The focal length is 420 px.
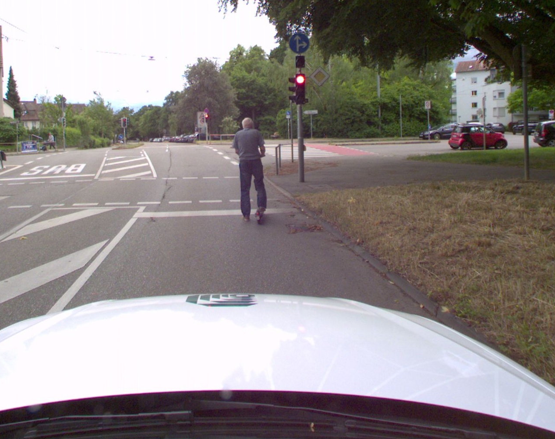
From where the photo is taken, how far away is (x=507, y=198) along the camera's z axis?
7.15 m

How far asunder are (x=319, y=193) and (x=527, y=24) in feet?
36.5

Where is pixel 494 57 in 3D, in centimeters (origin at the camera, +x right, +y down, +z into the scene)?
(711, -533, 1448)

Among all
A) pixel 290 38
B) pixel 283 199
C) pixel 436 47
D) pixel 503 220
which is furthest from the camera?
pixel 436 47

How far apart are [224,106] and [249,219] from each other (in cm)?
4511

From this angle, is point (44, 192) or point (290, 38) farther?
point (290, 38)

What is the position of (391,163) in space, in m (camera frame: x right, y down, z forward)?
(4.19, -2.14, 16.66)

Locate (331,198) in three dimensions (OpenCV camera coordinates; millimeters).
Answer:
(937, -403, 8084)

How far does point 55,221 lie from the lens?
7148 mm

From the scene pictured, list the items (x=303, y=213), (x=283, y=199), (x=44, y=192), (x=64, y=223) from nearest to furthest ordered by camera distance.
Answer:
(x=64, y=223) < (x=303, y=213) < (x=283, y=199) < (x=44, y=192)

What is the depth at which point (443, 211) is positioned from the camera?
252 inches

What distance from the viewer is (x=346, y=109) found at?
4216cm

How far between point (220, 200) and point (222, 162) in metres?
10.5

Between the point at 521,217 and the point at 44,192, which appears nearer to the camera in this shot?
the point at 521,217

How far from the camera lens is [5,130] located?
3179cm

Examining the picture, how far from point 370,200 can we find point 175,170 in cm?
1011

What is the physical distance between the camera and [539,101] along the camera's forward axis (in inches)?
2261

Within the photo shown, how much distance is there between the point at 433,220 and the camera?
238 inches

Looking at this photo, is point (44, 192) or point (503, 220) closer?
point (503, 220)

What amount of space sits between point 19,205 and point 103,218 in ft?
9.87

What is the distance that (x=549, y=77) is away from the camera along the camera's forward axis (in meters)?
13.2

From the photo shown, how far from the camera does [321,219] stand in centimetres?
741

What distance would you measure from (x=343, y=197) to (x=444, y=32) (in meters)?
11.0
